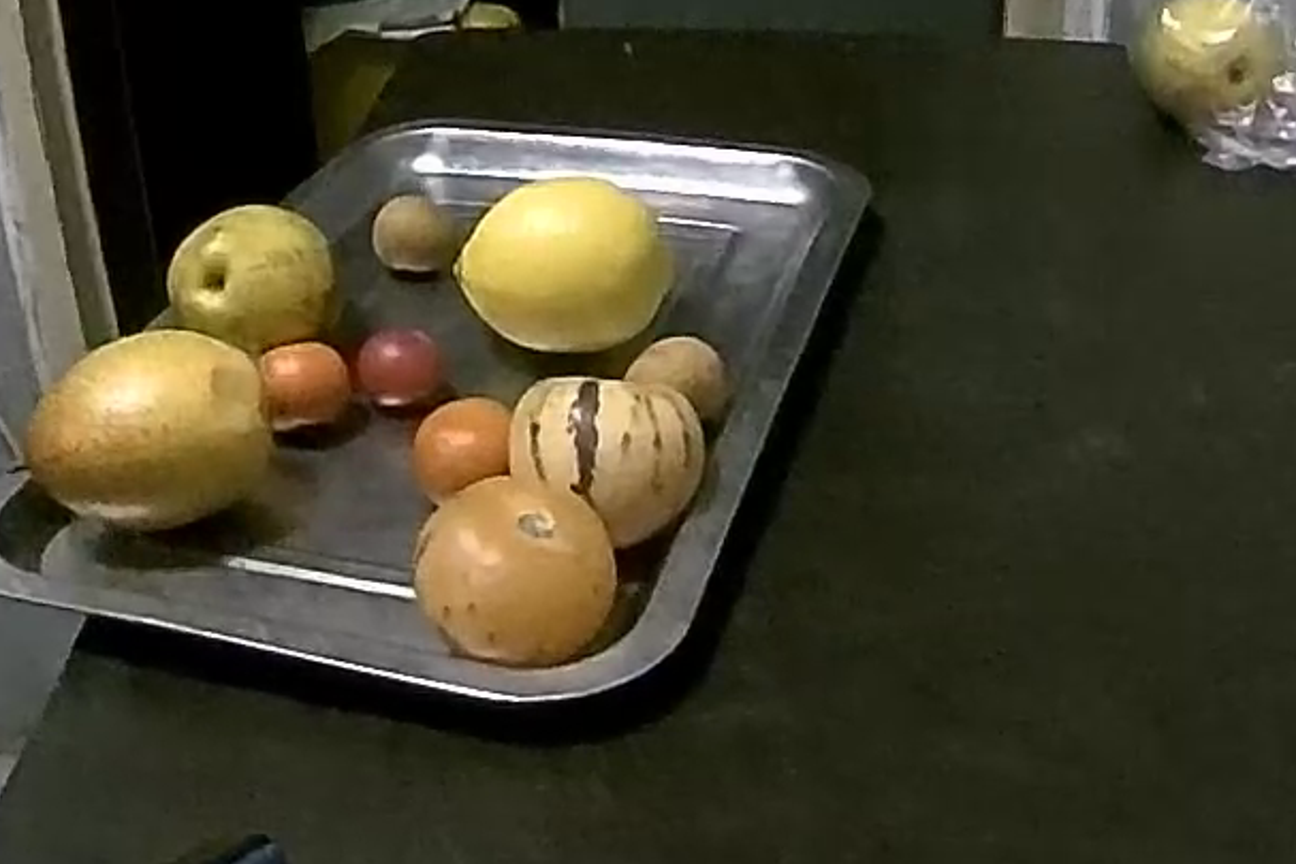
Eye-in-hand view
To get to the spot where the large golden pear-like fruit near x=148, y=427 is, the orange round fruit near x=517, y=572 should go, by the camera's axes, 4.1 inches left, 1.3 inches up and 1.2 inches forward.
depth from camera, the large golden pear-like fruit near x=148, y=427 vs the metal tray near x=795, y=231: closer
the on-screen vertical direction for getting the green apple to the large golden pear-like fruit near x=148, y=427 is down
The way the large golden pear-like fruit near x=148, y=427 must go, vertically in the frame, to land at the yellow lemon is up.
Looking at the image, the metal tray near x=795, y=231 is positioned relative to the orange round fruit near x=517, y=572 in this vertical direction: up.
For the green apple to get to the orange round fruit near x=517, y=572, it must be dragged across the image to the right.
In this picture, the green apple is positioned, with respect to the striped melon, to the left.
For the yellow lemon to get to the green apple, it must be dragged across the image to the left.
